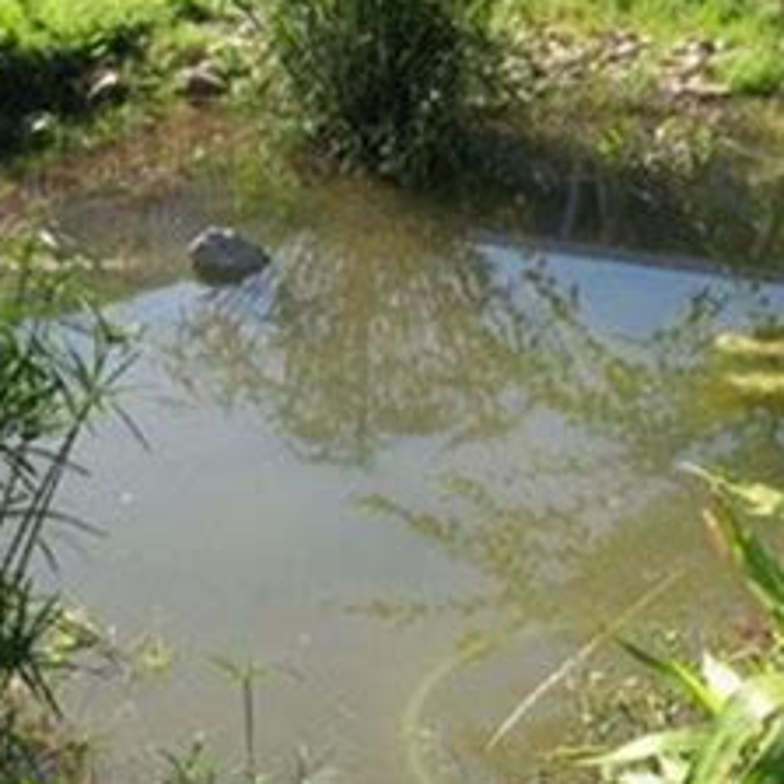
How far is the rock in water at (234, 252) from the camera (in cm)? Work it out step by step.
Edges: (187, 256), (270, 256)
Real size: about 26.6 cm
Size in pixels = 270 - 187 = 83 px
Focal length: about 2340 px
Distance from the camera = focal length * real size / size in pixels = 2340 * 26.6 / 83 = 749.9 cm
